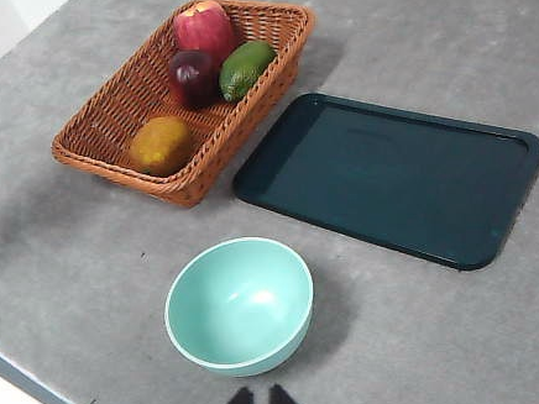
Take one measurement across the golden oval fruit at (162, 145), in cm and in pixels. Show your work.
Physical size: about 6.8 cm
Edges: (130, 145), (193, 145)
Size in the image = 193 - 130 = 63 px
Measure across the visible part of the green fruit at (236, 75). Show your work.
Physical size: about 7.7 cm
Edges: (221, 95), (265, 41)
Size in the image = sqrt((265 - 221)^2 + (95 - 41)^2) = 70 px
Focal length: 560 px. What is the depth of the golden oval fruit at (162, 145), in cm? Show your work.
Distance = focal length * physical size / size in the image = 560 * 6.8 / 63 = 60.4 cm
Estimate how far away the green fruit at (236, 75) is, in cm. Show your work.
Distance = focal length * physical size / size in the image = 560 * 7.7 / 70 = 61.6 cm
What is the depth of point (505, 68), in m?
0.589
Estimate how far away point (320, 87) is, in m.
0.648
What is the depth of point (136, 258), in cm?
56.2
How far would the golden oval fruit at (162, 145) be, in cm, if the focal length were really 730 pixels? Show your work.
Distance = focal length * physical size / size in the image = 730 * 6.8 / 63 = 78.8 cm
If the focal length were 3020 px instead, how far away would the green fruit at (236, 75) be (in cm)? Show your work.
Distance = focal length * physical size / size in the image = 3020 * 7.7 / 70 = 332.2 cm
